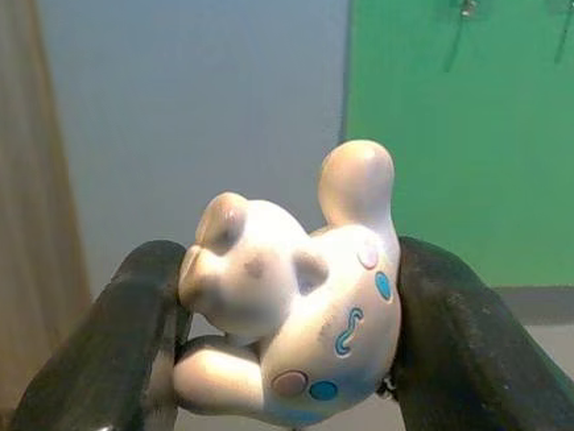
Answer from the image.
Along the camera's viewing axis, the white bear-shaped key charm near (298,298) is 79mm out.
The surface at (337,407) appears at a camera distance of 83mm.
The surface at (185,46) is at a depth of 481mm.
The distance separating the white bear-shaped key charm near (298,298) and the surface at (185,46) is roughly 444mm.
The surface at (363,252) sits 83mm from the camera.
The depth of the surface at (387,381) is 90mm.
